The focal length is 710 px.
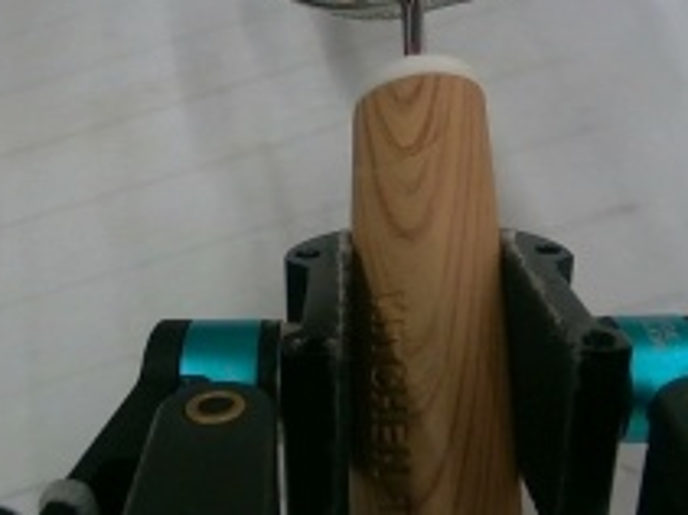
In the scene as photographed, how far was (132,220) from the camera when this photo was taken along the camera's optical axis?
0.150 meters

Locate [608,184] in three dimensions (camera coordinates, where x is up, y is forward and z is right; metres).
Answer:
(0.014, 0.137, 0.051)

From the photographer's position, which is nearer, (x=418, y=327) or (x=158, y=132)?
(x=418, y=327)

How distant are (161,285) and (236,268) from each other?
1.5 cm

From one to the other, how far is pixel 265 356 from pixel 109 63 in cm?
12.5

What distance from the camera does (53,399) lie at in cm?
13.3

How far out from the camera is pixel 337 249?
8.8 centimetres

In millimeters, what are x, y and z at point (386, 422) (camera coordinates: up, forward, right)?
(-18, 78, 5)

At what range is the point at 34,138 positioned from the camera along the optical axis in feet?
0.543

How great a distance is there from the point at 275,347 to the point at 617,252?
0.081 metres

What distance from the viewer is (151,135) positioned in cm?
16.1

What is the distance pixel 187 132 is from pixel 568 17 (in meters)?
0.089

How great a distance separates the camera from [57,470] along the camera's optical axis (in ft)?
0.414

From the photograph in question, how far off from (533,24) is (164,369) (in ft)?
0.403

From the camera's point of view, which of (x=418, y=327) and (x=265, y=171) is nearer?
(x=418, y=327)

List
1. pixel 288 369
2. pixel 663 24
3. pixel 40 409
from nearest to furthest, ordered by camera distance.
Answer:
1. pixel 288 369
2. pixel 40 409
3. pixel 663 24

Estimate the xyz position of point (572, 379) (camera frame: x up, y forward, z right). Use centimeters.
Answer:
(-1.2, 6.8, 2.2)

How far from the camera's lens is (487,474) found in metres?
0.076

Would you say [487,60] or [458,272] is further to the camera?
[487,60]

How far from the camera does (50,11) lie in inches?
7.33

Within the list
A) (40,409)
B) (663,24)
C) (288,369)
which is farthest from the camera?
(663,24)

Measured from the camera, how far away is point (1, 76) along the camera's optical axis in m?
0.177

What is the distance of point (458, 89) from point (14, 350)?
101 mm
